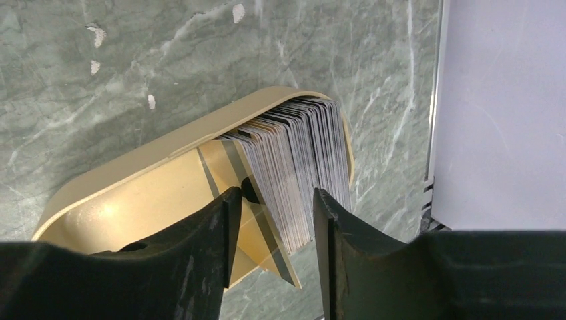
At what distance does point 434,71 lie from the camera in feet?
0.969

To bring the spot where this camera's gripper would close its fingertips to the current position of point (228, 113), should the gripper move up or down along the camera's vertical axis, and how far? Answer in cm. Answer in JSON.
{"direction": "up", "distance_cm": 4.5}

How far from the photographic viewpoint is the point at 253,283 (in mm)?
260

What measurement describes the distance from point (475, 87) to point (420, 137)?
0.276ft

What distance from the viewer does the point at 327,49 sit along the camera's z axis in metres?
0.218

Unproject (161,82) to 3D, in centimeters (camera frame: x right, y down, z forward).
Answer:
(-7.4, -4.5, 16.8)

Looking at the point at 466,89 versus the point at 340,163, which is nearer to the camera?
the point at 340,163

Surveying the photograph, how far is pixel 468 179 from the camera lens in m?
0.370

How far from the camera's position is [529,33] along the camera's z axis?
10.13 inches

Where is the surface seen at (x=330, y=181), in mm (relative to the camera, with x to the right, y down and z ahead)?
(26, 14, 181)

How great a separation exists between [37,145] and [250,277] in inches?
7.22

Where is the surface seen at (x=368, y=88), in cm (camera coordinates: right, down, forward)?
(7.0, -6.2, 25.3)

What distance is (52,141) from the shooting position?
0.151 metres

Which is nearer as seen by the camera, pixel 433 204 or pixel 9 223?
pixel 9 223

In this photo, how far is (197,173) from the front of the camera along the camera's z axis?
0.647 feet

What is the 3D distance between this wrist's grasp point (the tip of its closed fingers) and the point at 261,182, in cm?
1.1

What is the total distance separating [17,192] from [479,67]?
396mm

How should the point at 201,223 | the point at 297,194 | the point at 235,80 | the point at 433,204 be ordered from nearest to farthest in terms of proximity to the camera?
the point at 201,223 → the point at 297,194 → the point at 235,80 → the point at 433,204

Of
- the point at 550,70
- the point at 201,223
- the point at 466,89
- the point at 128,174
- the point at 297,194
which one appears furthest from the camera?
the point at 466,89

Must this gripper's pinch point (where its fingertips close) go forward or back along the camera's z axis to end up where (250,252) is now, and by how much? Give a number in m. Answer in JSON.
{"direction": "forward", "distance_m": 0.045}

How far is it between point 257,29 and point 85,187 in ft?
0.440

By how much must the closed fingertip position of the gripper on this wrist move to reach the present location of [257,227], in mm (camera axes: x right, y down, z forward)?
(-13, 23, 26)

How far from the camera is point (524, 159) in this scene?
303mm

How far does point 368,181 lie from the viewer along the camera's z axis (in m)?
0.296

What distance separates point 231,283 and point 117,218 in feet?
0.274

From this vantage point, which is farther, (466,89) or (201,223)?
(466,89)

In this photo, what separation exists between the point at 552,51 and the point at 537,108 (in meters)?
0.052
